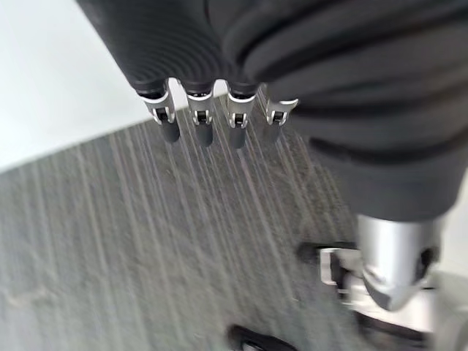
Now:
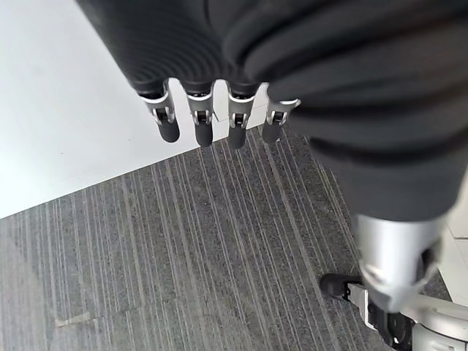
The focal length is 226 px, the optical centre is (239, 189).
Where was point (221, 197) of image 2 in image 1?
[184, 165]
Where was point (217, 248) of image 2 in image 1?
[180, 213]
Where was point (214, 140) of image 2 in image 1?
[176, 108]
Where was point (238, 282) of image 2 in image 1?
[202, 244]
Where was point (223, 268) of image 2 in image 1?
[186, 231]
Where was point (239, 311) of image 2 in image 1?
[203, 271]
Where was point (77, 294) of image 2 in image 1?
[30, 268]
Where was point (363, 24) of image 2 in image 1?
on the gripper
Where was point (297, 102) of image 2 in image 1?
on the gripper
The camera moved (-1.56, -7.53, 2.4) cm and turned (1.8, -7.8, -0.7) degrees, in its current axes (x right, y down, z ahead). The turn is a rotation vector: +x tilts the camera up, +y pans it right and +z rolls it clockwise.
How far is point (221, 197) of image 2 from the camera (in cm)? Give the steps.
In image 1: (184, 165)
Lens distortion: small
Corrected for the turn = (184, 165) rotated by (-1.8, 7.8, 0.7) degrees = (216, 172)
Shift in y = 172 − 197 = -25 px
Pixels from centre = 172 − 189 = -17 px
Depth = (focal length × move down − pixels from centre × move ahead) / shift = (226 × (-7.53) − (-17) × 2.4) / (-25) = (-1701.78 − (-40.8)) / (-25) = -1660.98 / (-25) = 66.4 cm
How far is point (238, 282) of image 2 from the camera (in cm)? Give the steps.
In image 1: (202, 244)
Lens distortion: small
Corrected for the turn = (202, 244) rotated by (-1.8, 7.8, 0.7) degrees = (232, 251)
Shift in y = 251 − 282 = -31 px
Pixels from centre = 251 − 189 = 62 px
Depth = (focal length × move down − pixels from centre × move ahead) / shift = (226 × (-7.53) − 62 × 2.4) / (-31) = (-1701.78 − 148.8) / (-31) = -1850.58 / (-31) = 59.7 cm
